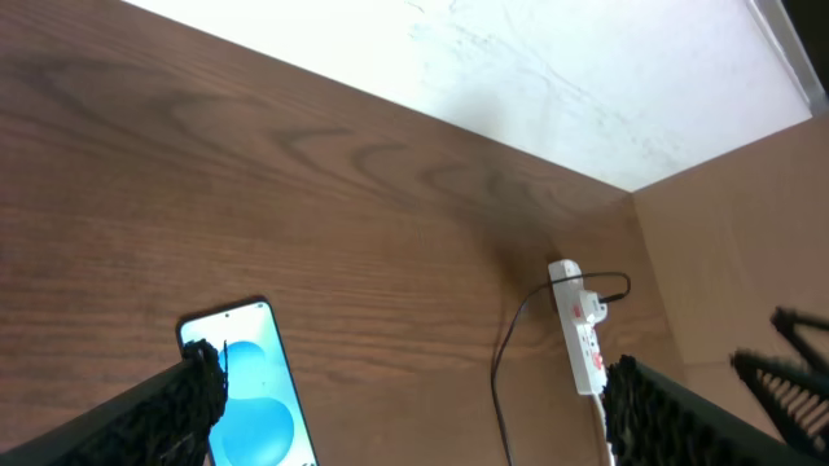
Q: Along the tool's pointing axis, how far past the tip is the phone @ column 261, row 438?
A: Along where the gripper points, the separation between its tips and the phone @ column 261, row 438 is 15.2 cm.
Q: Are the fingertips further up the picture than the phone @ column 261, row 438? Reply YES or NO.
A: YES.
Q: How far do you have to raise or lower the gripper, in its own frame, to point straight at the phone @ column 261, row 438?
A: The TCP, moving up or down in the tool frame to center on the phone @ column 261, row 438, needs to go 21.6 cm down.
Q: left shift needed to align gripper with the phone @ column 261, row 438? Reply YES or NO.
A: YES.
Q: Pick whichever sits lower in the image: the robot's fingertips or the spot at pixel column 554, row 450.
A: The spot at pixel column 554, row 450 is lower in the image.
